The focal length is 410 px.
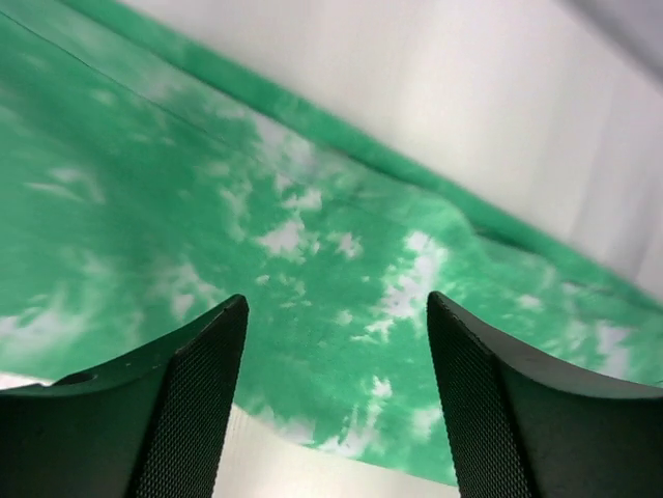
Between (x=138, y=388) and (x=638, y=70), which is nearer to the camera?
(x=138, y=388)

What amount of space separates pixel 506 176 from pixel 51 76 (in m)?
0.28

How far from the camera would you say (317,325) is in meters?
0.23

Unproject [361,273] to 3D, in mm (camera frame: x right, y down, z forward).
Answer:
(14, 13, 239)

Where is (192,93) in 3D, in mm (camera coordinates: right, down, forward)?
(-68, -73, 188)

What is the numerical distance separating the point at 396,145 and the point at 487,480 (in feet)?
0.64

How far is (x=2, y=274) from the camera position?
16.0 centimetres

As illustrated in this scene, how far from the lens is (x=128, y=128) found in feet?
0.57

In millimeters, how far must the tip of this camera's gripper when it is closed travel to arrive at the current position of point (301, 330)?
88

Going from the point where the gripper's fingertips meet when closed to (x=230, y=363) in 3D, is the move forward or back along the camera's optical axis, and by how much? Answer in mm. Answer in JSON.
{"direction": "back", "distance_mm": 23}

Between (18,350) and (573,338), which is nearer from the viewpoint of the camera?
(18,350)

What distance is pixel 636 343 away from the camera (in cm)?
39.9

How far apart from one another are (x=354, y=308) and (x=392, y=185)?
76 millimetres

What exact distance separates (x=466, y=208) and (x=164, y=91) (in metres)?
0.20

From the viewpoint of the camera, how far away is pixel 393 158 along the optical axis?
0.813ft

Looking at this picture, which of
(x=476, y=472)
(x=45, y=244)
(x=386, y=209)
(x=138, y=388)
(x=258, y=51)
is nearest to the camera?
(x=138, y=388)

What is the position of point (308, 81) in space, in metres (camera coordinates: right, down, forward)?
(-0.015, -0.089, 0.214)

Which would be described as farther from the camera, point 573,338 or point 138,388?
point 573,338

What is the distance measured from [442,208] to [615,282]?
0.25 meters

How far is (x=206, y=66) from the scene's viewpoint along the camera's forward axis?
0.622ft

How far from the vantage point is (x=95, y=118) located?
16.7 centimetres

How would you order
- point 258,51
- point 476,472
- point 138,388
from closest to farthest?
point 138,388 → point 476,472 → point 258,51

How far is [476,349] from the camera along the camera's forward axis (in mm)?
95

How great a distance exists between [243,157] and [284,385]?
0.13 m

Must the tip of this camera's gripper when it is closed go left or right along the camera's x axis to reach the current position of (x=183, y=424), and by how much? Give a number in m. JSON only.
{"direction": "left", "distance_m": 0.032}

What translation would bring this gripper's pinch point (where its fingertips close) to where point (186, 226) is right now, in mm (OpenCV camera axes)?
(-71, -30, 48)

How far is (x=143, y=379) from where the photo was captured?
74mm
